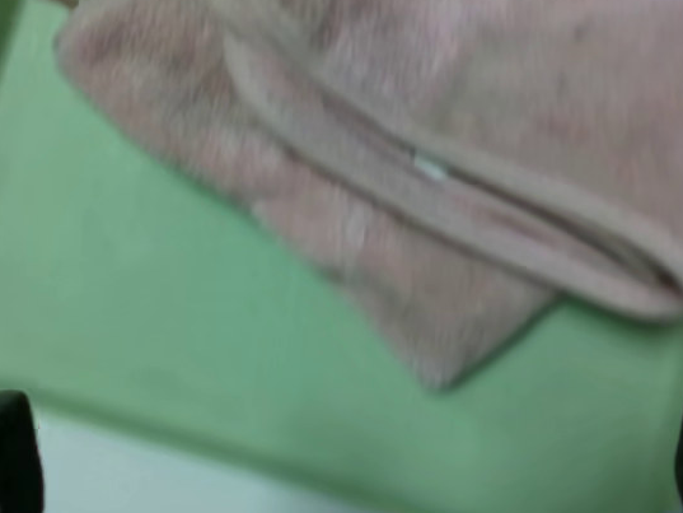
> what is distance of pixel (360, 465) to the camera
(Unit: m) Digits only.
0.260
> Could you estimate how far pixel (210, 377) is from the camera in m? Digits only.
0.264
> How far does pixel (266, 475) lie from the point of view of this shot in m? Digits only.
0.262
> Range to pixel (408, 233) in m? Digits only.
0.253
